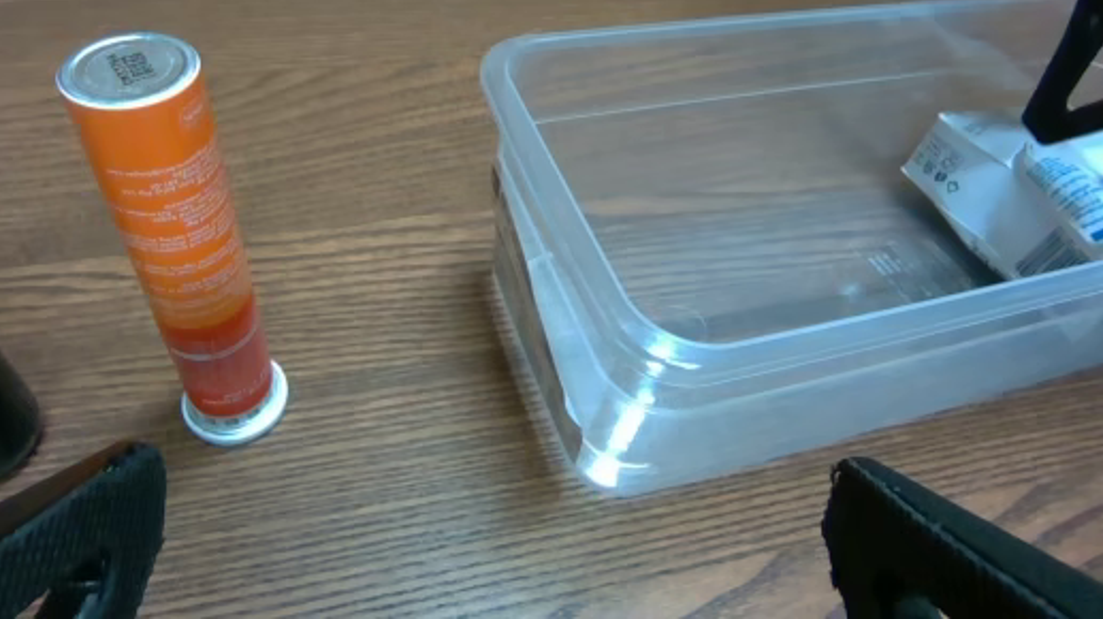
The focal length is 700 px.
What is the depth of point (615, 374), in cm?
18.8
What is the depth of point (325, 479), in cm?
22.4
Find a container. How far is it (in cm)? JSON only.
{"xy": [758, 308], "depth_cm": 28.9}
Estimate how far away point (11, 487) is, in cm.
21.2
